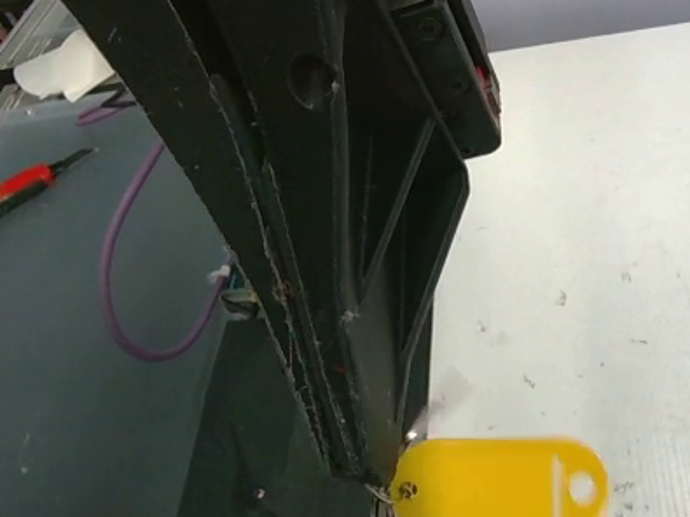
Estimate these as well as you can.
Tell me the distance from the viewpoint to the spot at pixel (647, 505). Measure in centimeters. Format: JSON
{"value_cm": 36.7}
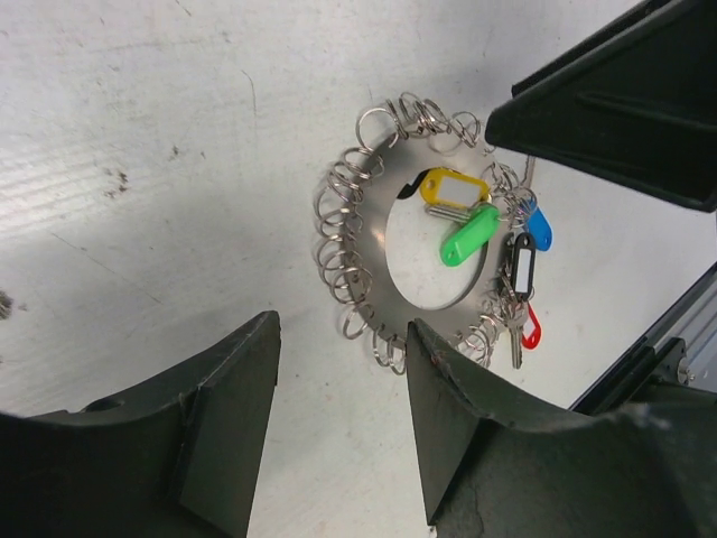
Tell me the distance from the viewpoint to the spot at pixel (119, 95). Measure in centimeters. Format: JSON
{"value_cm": 17.1}
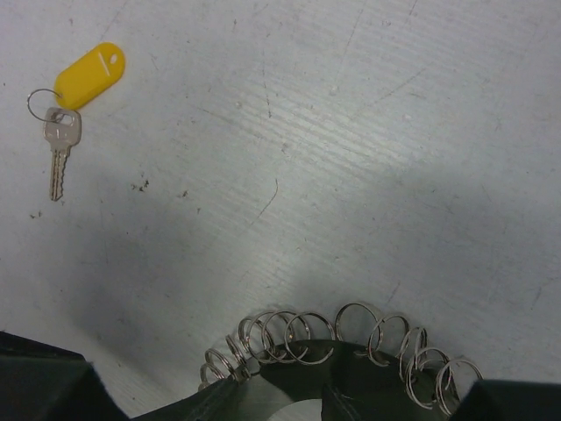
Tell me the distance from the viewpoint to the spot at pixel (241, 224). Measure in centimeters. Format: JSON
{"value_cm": 15.8}
